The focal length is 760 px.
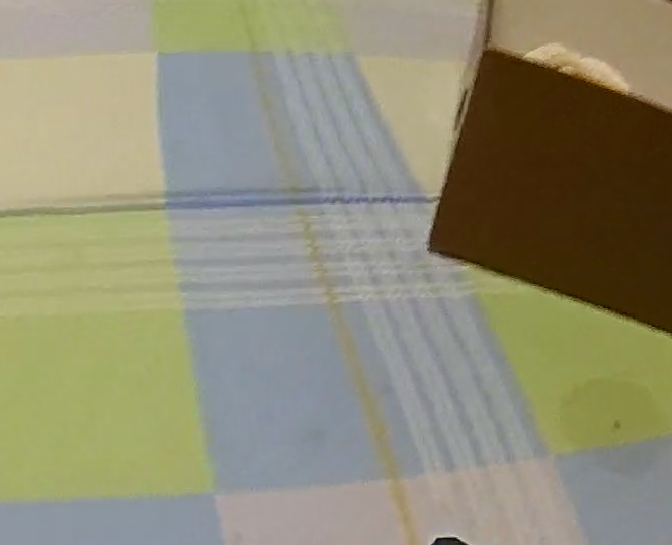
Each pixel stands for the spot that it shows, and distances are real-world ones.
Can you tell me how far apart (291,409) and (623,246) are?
0.617 ft

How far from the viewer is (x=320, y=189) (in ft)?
1.388

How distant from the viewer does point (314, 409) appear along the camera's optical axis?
12.14 inches

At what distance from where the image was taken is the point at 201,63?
50.7 cm

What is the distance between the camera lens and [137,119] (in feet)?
1.453

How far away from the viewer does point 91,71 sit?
48.0 cm

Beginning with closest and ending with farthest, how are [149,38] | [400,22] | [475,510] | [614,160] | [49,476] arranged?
1. [49,476]
2. [475,510]
3. [614,160]
4. [149,38]
5. [400,22]

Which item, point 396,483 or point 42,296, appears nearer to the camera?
point 396,483

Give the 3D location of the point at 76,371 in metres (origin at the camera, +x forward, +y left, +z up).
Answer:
(0.298, 0.107, -0.040)

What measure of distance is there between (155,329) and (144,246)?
56 millimetres

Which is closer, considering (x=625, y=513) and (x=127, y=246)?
(x=625, y=513)

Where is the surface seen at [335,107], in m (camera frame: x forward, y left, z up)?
(0.493, -0.002, 0.109)

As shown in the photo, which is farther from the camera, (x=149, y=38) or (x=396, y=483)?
(x=149, y=38)

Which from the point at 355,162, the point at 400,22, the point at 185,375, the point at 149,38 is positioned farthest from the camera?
the point at 400,22

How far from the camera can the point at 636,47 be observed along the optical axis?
1.733 feet

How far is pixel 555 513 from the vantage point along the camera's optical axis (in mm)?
291

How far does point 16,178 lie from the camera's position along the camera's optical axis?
0.384m

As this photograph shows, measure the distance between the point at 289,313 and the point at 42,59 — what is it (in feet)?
0.927

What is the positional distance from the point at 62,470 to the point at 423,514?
0.139 metres

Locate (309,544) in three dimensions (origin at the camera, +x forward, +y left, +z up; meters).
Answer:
(0.260, 0.008, -0.097)

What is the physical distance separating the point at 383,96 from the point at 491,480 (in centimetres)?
30.1

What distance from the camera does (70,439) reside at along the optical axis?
27.3 centimetres

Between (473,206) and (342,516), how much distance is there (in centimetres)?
17.4
